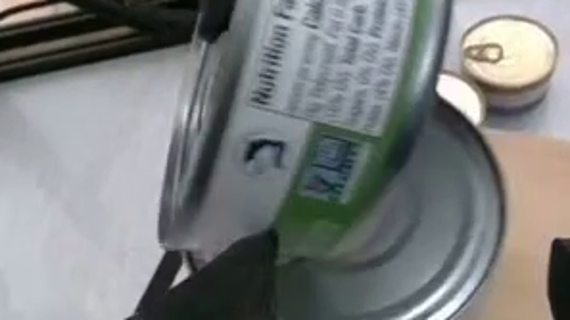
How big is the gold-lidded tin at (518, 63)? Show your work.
Real span ~ 7.9 cm
Endpoints: (461, 63), (555, 63)
Apparent span = 555 - 461 = 94 px
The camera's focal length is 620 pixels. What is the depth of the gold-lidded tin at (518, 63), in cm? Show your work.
Depth = focal length * real span / apparent span = 620 * 7.9 / 94 = 52.1 cm
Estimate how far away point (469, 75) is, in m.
0.54
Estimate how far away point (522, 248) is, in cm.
32.2
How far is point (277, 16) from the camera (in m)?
0.10
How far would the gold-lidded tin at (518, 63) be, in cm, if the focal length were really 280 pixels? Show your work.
Depth = focal length * real span / apparent span = 280 * 7.9 / 94 = 23.5 cm
